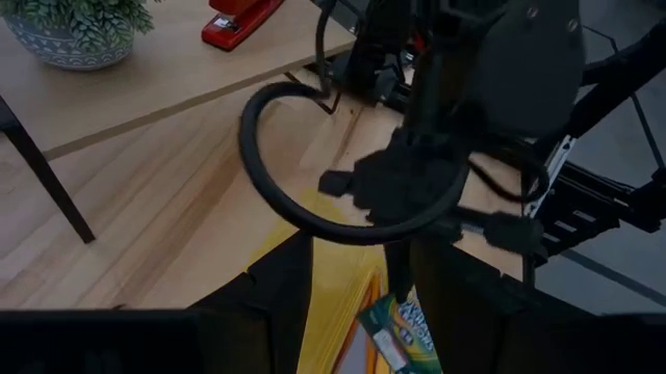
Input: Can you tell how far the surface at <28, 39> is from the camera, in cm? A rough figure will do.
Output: 28 cm
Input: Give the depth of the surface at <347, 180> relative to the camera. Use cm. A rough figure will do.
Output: 30 cm
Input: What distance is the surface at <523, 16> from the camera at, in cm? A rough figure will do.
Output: 17 cm
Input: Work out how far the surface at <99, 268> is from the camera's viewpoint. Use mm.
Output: 356 mm
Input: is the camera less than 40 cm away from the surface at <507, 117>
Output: yes
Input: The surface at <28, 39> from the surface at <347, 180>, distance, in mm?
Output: 291 mm
